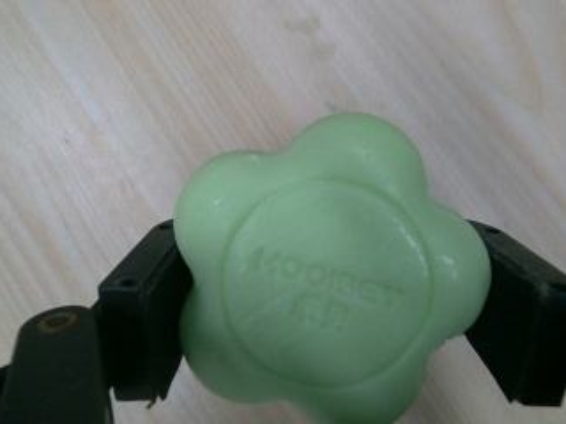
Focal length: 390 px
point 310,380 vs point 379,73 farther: point 379,73
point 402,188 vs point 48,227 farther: point 48,227
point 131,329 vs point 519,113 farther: point 519,113
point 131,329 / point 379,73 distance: 0.112 m
